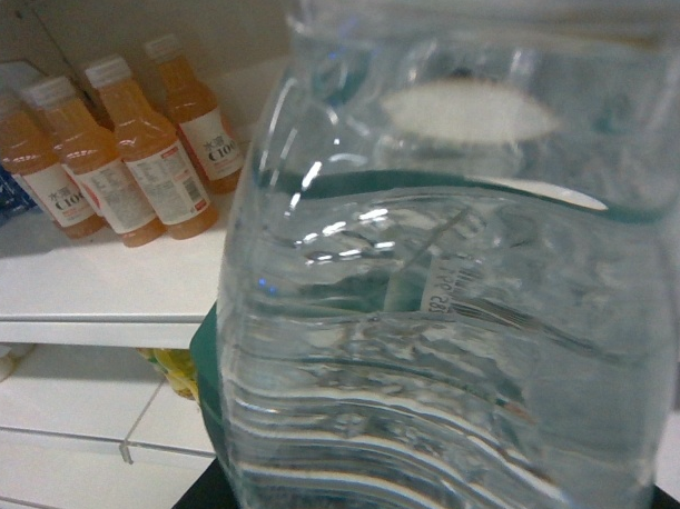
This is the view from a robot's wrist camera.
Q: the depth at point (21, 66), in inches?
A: Its depth is about 24.8 in.
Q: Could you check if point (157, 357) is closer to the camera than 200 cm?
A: Yes
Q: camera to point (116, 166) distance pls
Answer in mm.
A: Somewhere near 510 mm.
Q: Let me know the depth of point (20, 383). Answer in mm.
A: I'd estimate 944 mm.
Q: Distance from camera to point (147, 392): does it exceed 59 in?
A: No
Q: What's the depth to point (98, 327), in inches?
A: It's roughly 17.9 in from the lens.
